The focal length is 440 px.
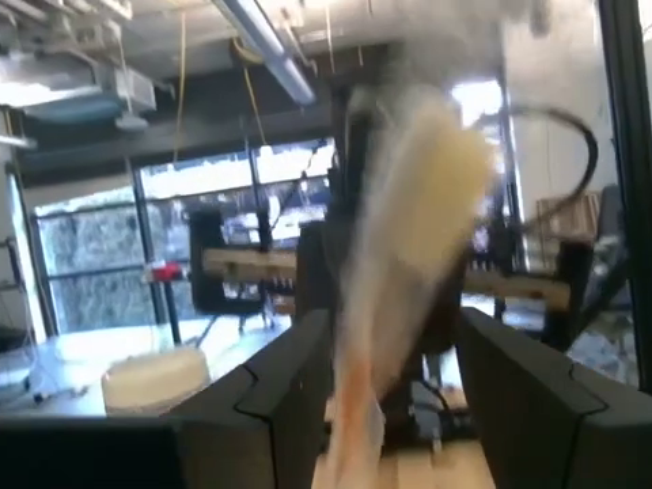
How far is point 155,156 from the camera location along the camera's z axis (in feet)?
15.662

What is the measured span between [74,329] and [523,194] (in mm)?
5052

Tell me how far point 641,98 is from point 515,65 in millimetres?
4116

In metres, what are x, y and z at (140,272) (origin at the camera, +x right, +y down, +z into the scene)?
(-1.988, 0.302, 4.880)

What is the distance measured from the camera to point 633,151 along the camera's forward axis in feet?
1.731

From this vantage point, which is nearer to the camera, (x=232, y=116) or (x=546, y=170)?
(x=546, y=170)

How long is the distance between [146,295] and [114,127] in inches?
72.07

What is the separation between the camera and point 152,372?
0.449m

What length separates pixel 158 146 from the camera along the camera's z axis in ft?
15.611

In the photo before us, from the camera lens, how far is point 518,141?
4107 mm

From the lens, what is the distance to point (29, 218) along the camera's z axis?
5.068 m

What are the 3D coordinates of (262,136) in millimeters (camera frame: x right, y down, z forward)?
(-633, -1100, 4549)

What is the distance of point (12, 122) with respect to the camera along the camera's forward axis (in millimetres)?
4911

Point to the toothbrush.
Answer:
(409, 204)

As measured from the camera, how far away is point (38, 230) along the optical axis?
199.84 inches

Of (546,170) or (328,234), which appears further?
(546,170)

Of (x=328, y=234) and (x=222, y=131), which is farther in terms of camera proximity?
(x=222, y=131)

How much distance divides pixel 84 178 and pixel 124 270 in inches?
42.61
